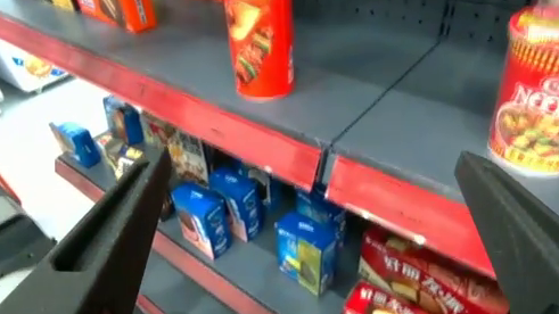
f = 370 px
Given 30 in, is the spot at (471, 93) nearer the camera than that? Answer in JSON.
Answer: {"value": true}
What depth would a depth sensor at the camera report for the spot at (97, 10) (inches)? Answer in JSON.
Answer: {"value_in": 24.2}
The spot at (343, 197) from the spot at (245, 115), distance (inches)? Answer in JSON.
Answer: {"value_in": 5.3}
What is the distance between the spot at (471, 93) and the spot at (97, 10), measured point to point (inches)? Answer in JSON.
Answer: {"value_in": 22.4}
